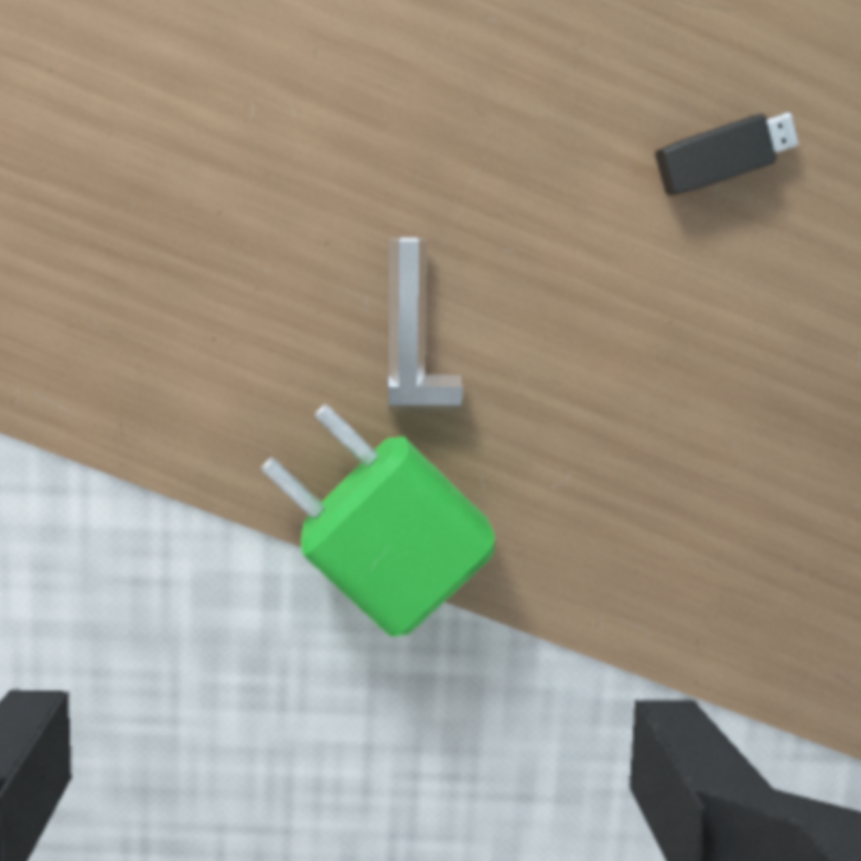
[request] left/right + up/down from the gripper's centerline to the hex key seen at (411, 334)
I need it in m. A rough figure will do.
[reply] right by 0.01, then up by 0.05
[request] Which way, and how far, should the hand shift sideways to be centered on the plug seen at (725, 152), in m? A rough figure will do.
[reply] right by 0.09
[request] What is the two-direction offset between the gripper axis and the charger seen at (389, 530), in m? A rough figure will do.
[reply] right by 0.01, then up by 0.01
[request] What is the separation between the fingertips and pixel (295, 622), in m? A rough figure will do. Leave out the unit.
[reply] 0.12
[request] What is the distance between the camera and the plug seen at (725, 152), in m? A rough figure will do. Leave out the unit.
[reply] 0.23
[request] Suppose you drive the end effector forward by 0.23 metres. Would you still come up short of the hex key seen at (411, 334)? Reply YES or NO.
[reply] NO
